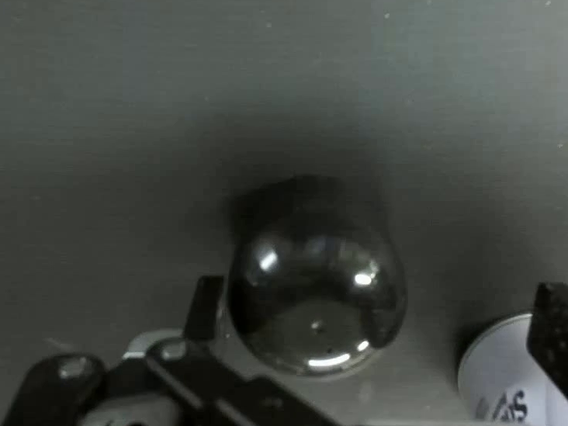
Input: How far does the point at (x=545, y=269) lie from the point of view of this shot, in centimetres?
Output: 20.0 centimetres
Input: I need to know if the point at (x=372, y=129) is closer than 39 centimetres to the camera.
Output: yep
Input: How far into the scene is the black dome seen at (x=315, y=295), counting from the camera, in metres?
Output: 0.153 metres
